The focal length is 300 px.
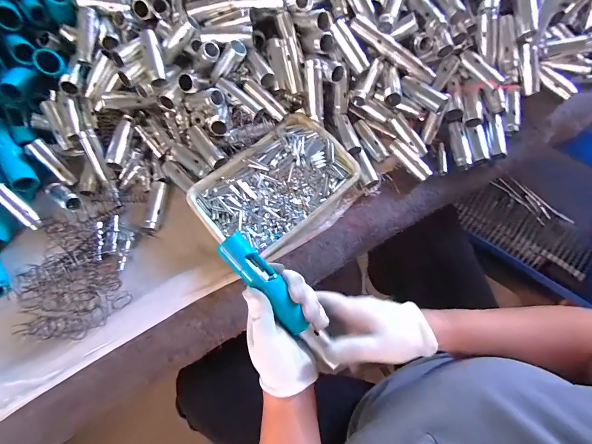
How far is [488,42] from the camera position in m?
0.41

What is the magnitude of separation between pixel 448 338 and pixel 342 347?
115 millimetres

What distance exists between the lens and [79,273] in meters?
0.38

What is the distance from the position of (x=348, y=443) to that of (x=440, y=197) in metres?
0.33

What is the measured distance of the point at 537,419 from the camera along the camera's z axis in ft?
0.70

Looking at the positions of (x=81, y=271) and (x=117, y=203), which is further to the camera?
(x=117, y=203)

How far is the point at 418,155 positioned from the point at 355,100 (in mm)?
118

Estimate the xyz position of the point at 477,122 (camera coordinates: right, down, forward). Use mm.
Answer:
(259, -142, 429)

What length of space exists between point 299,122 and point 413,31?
194mm

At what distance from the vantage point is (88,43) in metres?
0.41

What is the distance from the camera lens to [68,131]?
412 mm

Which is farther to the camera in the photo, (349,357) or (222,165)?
(222,165)

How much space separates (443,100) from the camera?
1.309ft

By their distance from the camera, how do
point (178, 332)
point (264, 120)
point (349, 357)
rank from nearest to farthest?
point (349, 357), point (178, 332), point (264, 120)

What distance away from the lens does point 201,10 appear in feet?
1.35

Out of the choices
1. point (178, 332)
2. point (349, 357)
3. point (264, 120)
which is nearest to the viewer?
point (349, 357)

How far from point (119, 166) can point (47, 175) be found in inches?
4.69

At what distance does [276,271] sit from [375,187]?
20.2cm

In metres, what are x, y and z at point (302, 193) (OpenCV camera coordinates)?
(0.009, -0.039, 0.406)

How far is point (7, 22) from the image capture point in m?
0.42

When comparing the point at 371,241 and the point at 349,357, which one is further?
the point at 371,241

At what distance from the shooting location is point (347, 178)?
40.2 cm

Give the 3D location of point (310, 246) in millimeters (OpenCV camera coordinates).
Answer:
(20, 33, 405)
